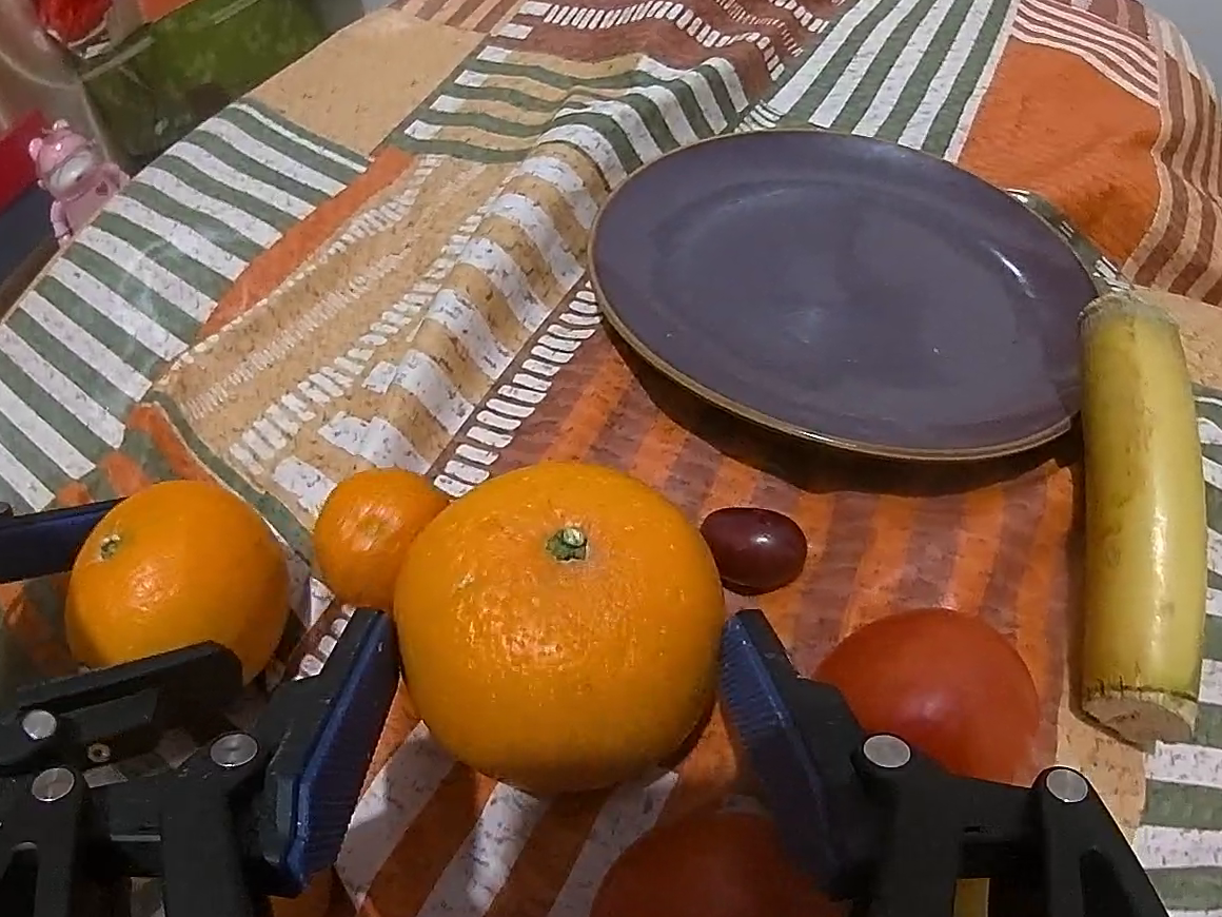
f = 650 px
Not the length, the width: how wide is the large orange? Give it in meters.

0.057 m

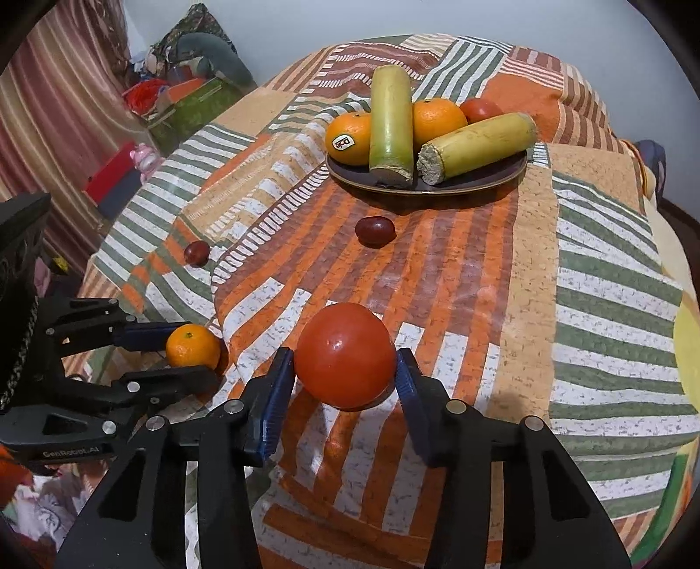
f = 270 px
Not the length, the width: how wide is the big red tomato? Give it in meters.

0.044 m

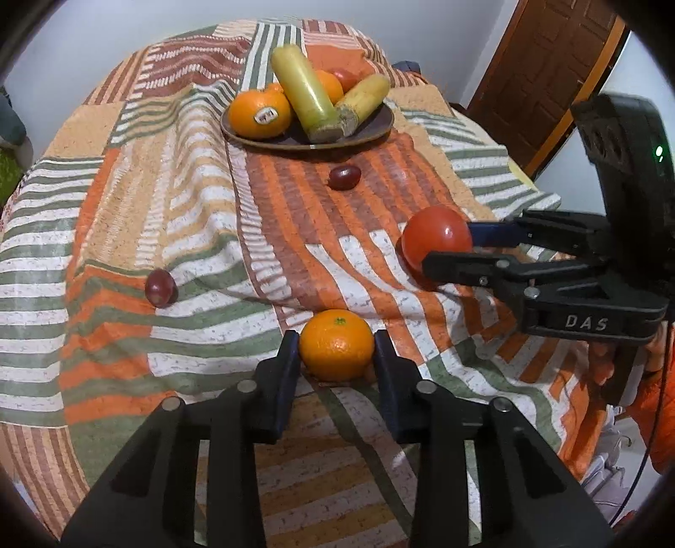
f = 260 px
Not the length, the width: how wide is the small mandarin? Give it in meters.

0.031 m

